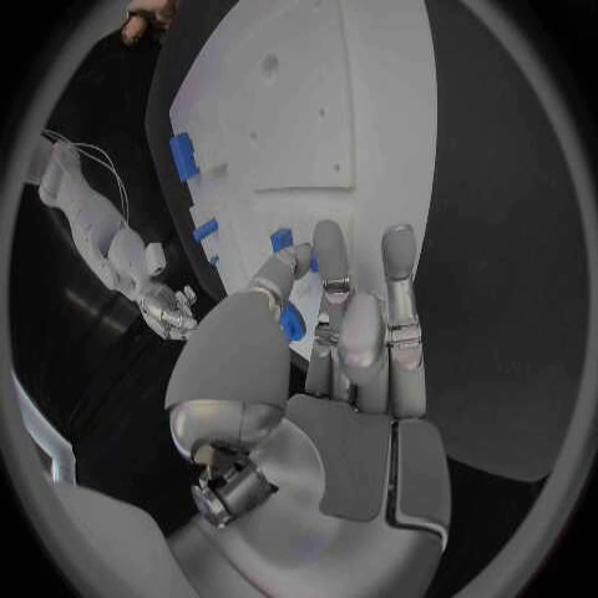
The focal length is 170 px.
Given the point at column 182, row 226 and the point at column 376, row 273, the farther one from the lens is the point at column 182, row 226.
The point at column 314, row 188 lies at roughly 5.0 inches from the camera.
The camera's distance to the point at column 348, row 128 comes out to 3.4 inches.
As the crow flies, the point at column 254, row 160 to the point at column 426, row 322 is 7.9 inches.
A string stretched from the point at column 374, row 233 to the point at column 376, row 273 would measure 1.1 inches.
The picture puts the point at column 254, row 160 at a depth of 5.5 inches.
